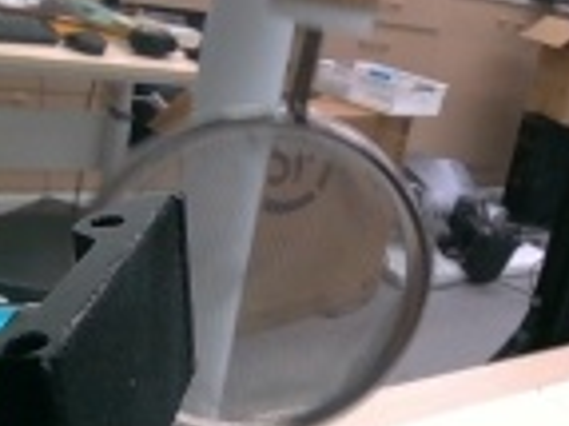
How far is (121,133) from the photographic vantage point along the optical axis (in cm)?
220.7

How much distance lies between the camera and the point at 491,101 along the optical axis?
146.06 inches

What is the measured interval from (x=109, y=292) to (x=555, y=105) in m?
3.627

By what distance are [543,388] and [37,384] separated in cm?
67.4

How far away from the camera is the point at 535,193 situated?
11.850 feet

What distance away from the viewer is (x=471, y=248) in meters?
2.979

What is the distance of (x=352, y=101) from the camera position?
92.13 inches

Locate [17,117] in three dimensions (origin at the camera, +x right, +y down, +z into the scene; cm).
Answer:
(-62.2, -22.6, 211.6)

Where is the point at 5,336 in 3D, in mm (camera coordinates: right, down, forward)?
(-22, 10, 73)

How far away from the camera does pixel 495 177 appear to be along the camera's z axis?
12.721 feet

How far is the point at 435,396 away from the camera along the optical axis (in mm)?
649

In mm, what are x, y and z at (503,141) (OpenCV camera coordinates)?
(992, -323, 3824)

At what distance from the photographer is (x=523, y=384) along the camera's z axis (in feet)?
2.261

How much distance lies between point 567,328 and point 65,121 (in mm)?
1281

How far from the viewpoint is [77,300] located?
0.078 m

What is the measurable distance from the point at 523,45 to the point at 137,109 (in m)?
2.106

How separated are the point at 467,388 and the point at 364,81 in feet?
5.845
